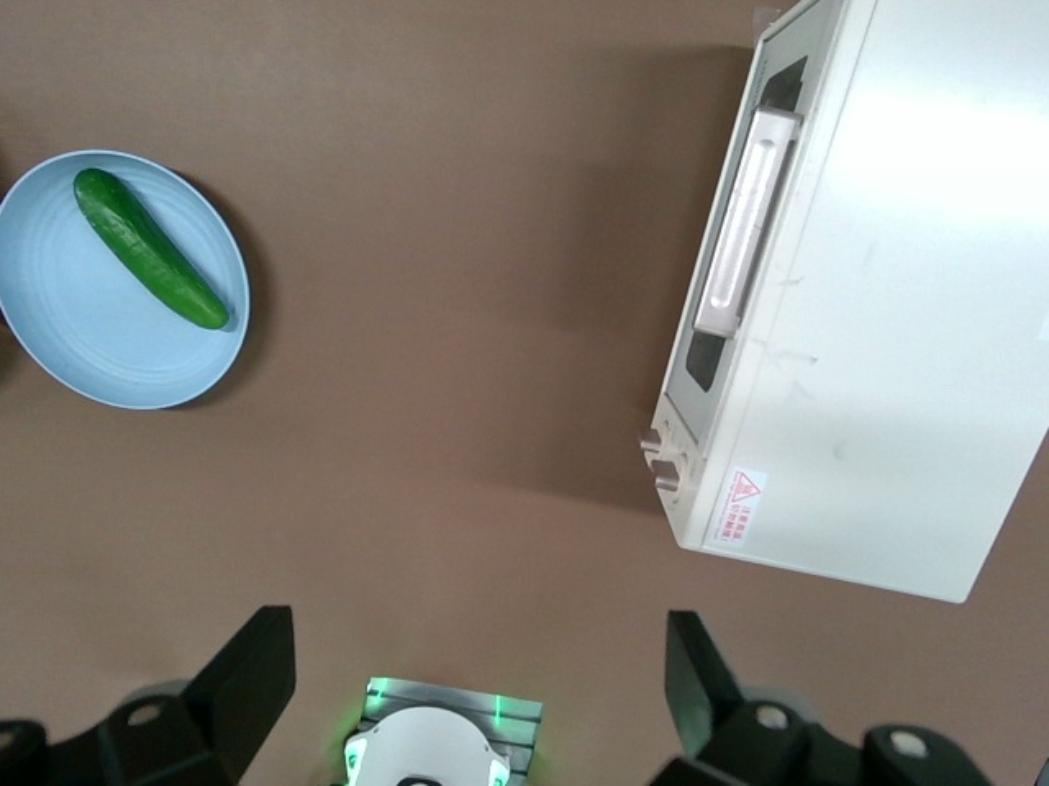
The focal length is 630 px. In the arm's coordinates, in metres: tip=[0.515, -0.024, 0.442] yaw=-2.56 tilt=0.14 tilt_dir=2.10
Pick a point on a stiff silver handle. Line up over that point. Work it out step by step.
Stiff silver handle: at (774, 126)
Spot straight below the gripper: (526, 323)
Gap right in the picture ≈ 0.149 m
Gap up in the picture ≈ 0.143 m
Picture right, in the arm's axes = (cos(yaw), sin(yaw)) = (cos(-2.56), sin(-2.56)) = (-0.836, -0.549)
Picture up, in the arm's axes = (-sin(yaw), cos(yaw)) = (0.549, -0.836)
Move = gap right · picture right + gap up · picture up = 0.149 · (-0.836, -0.549) + 0.143 · (0.549, -0.836) = (-0.046, -0.201) m
Goal = tip + move = (0.515, -0.024) + (-0.046, -0.201) = (0.469, -0.225) m
Distance to move = √((-0.046)² + (-0.201)²) = 0.206 m
Lined up before the move (within 0.02 m)? 0.206 ≥ 0.02, so no
